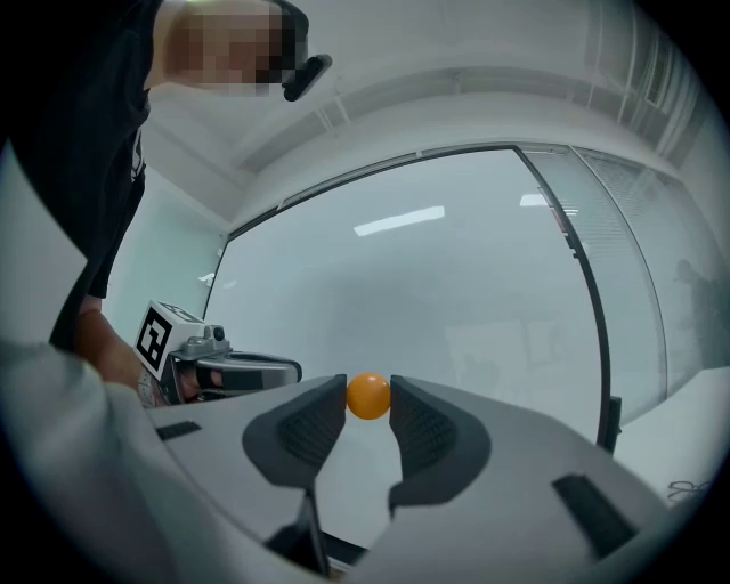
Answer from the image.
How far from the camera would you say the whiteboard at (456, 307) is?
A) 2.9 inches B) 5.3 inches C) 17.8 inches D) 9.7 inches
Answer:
D
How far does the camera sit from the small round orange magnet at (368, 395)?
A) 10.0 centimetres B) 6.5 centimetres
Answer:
A
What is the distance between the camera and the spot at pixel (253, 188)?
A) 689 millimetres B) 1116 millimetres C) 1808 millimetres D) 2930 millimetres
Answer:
C
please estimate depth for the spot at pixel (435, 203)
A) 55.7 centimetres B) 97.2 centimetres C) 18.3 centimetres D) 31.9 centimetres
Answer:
D
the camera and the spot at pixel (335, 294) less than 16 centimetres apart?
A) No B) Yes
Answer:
A
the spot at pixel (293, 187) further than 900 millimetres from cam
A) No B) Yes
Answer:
B
